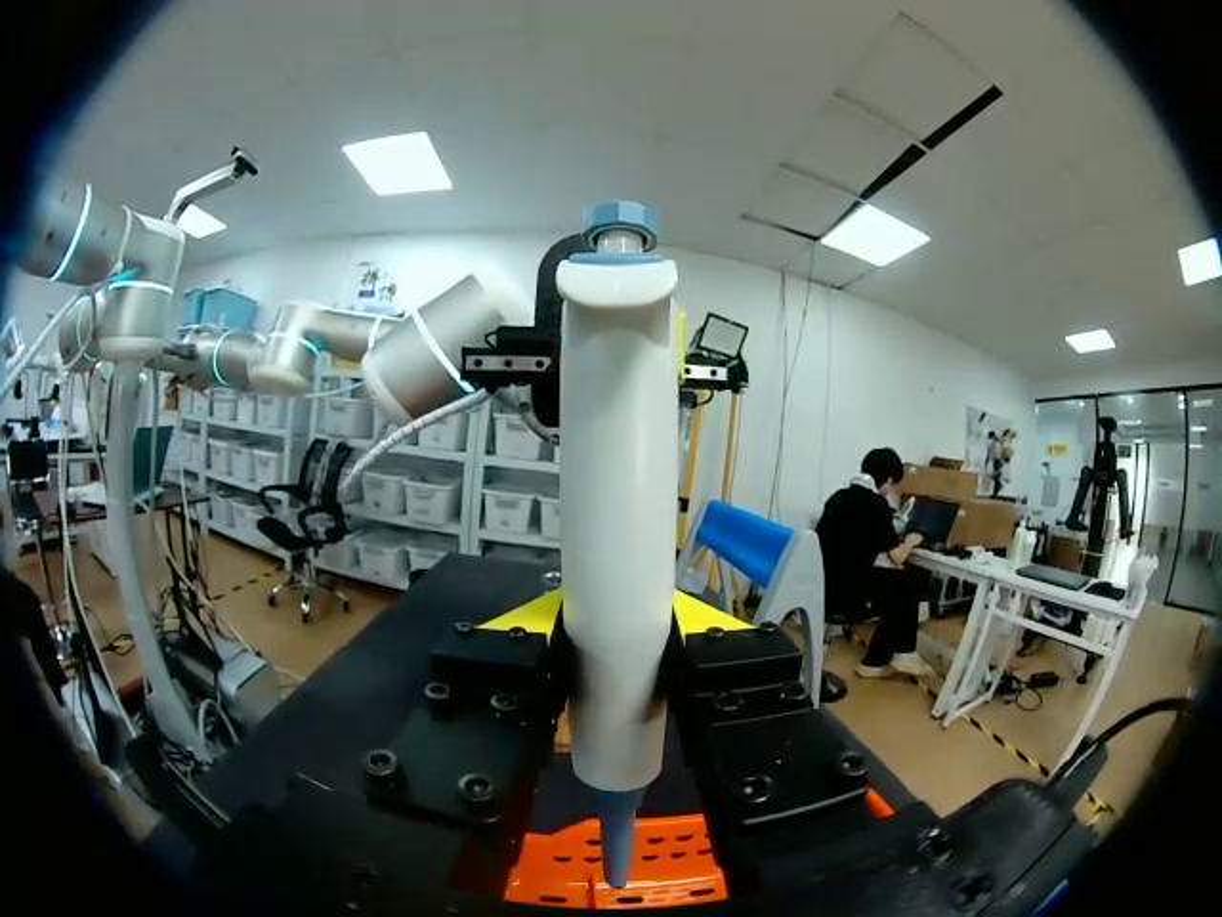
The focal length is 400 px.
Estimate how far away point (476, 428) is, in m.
2.14
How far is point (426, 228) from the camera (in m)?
2.59
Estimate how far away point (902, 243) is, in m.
1.94
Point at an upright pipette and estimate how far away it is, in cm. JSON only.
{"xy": [615, 495], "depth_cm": 7.2}
